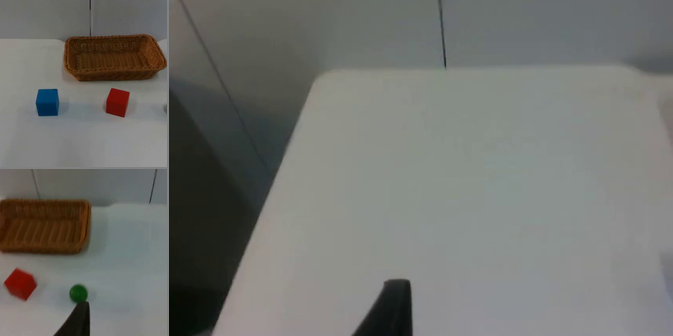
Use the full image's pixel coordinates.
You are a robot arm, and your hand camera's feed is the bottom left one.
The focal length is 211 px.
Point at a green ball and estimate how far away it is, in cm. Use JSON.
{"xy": [78, 292], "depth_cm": 48.6}
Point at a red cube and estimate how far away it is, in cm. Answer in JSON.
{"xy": [20, 283], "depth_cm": 48.8}
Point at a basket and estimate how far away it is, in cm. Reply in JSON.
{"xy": [40, 247], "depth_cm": 54.6}
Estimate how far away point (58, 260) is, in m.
0.590
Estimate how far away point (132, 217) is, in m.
0.695
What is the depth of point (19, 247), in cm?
55.5
